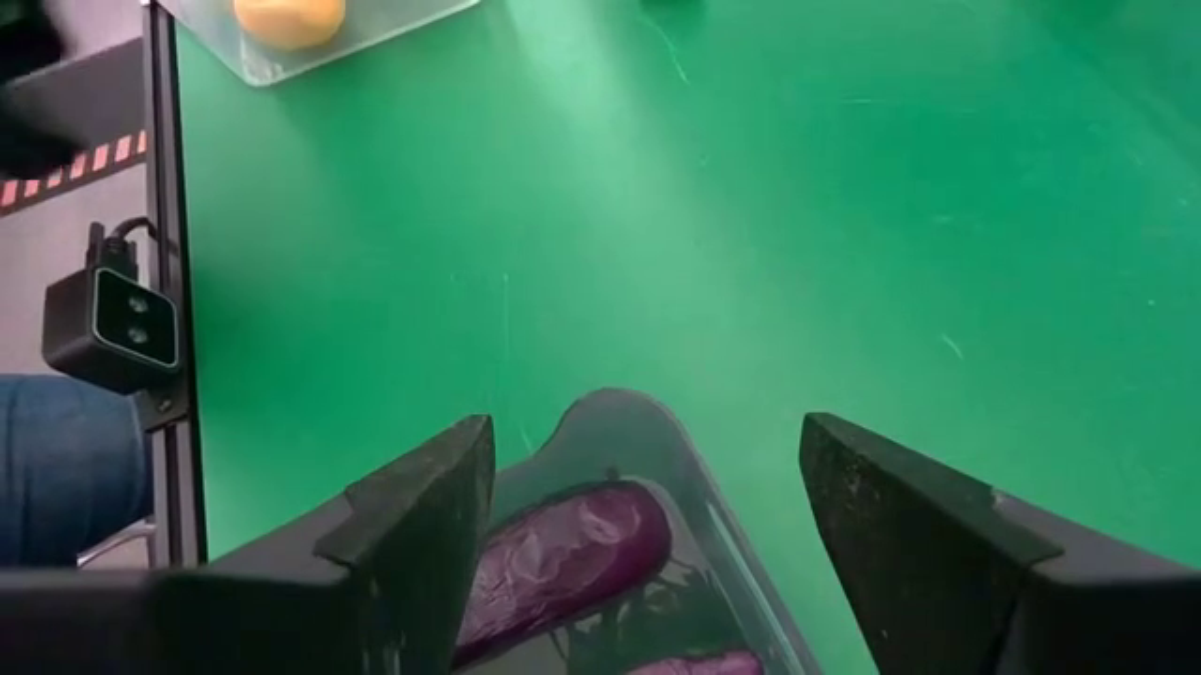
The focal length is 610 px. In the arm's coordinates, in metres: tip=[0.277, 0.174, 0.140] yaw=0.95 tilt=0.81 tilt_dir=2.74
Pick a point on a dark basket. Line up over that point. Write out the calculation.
Dark basket: pixel (620, 405)
Going straight down, the gripper lands at: (702, 510)
Error right in the picture ≈ -0.022 m
Error up in the picture ≈ 0.031 m
Picture right, in the arm's axes = (cos(yaw), sin(yaw)) = (cos(0.95), sin(0.95)) = (0.582, 0.813)
Picture up, in the arm's axes = (-sin(yaw), cos(yaw)) = (-0.813, 0.582)
Move = error right * picture right + error up * picture up = -0.022 * (0.582, 0.813) + 0.031 * (-0.813, 0.582) = (-0.038, 0.000) m
New position = tip + move = (0.277, 0.174) + (-0.038, 0.000) = (0.239, 0.174) m
Distance to move = sqrt((-0.038)^2 + 0.000^2) = 0.038 m
Lined up before the move (within 0.02 m)? 0.038 >= 0.02, so no
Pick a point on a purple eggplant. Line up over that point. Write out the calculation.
Purple eggplant: pixel (562, 552)
Going straight down, the gripper lands at: (702, 510)
Error right in the picture ≈ -0.054 m
Error up in the picture ≈ -0.008 m
Picture right, in the arm's axes = (cos(yaw), sin(yaw)) = (cos(0.95), sin(0.95)) = (0.582, 0.813)
Picture up, in the arm's axes = (-sin(yaw), cos(yaw)) = (-0.813, 0.582)
Move = error right * picture right + error up * picture up = -0.054 * (0.582, 0.813) + (-0.008) * (-0.813, 0.582) = (-0.025, -0.049) m
New position = tip + move = (0.277, 0.174) + (-0.025, -0.049) = (0.252, 0.125) m
Distance to move = sqrt((-0.025)^2 + (-0.049)^2) = 0.055 m
Lined up before the move (within 0.02 m)? 0.055 >= 0.02, so no
